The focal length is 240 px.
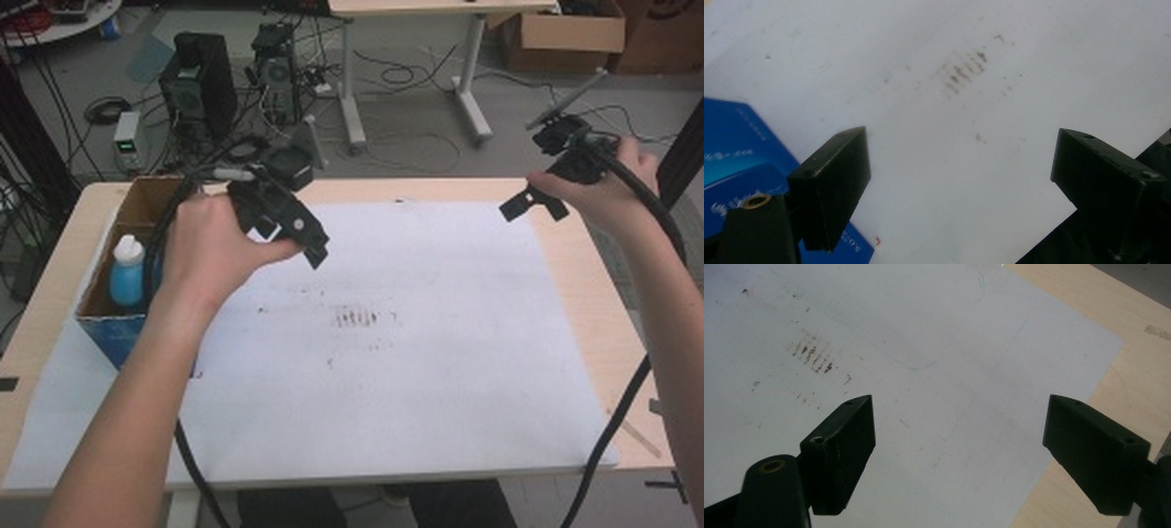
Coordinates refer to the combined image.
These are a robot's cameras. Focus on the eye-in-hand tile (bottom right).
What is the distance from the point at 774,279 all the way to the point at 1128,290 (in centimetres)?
53.5

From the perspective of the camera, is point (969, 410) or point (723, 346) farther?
point (723, 346)

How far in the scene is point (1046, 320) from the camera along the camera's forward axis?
334 millimetres

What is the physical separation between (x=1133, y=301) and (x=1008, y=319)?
0.656ft

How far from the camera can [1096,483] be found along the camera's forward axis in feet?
0.257

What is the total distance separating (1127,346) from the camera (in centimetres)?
34.6

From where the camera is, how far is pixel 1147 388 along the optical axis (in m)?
0.335

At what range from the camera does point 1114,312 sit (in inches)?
13.94

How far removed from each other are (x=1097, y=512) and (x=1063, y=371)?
0.614 ft

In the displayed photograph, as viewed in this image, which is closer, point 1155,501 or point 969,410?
point 1155,501

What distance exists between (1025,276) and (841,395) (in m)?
0.324

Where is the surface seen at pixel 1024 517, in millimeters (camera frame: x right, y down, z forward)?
(111, 155, 303)

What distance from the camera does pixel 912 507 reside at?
0.299m

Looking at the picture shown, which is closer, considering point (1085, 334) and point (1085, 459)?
point (1085, 459)

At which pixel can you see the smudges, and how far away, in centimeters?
[814,355], 33.3 centimeters

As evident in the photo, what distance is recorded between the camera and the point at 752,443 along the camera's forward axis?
0.317 m

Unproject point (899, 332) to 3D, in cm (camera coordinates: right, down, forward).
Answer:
(-5.3, -8.8, 33.5)

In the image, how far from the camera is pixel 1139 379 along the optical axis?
337mm
